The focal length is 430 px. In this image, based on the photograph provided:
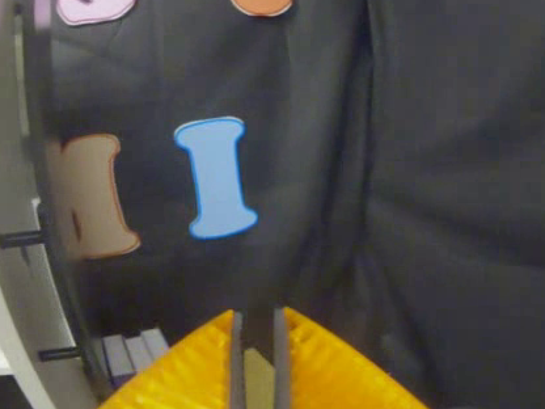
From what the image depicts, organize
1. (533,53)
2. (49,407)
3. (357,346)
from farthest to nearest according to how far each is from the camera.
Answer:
(357,346) > (533,53) > (49,407)

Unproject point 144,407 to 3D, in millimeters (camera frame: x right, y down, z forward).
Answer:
(-30, 59, 92)

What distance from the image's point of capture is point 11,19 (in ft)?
0.993

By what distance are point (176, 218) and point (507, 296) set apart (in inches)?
26.08

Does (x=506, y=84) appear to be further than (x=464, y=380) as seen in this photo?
No

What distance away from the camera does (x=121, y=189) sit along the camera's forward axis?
30.68 inches

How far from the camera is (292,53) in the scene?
846 millimetres

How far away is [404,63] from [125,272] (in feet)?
2.498

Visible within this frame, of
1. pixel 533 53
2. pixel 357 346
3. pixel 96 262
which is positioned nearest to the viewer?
pixel 533 53

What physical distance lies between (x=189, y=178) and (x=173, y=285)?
0.828 feet

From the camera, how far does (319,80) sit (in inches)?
33.46

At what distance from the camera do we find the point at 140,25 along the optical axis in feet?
2.460

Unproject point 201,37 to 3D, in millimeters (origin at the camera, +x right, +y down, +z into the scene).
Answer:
(-146, -386, 794)

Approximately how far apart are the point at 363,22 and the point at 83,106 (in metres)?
0.650

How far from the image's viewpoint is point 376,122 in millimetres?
905

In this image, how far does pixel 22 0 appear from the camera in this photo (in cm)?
31.6

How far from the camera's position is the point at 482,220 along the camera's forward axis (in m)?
0.705

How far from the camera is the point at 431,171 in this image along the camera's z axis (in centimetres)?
79.8

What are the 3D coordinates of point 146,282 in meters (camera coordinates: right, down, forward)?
(-0.253, 0.187, 0.825)

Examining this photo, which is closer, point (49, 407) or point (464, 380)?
point (49, 407)

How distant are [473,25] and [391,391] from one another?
0.798 meters

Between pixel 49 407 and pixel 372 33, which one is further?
pixel 372 33

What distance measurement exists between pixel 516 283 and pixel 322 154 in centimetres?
49.0
